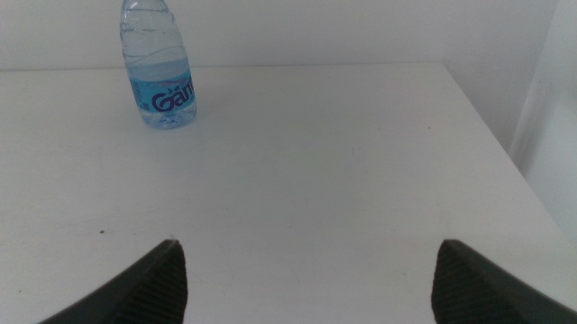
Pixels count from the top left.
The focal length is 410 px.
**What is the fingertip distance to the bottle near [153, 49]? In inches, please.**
I'd put it at 14.6 inches.

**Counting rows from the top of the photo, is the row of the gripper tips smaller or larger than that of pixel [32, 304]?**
The row number is smaller for the gripper tips.

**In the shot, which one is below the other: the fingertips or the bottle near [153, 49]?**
In the shot, the fingertips are below the bottle near [153, 49].

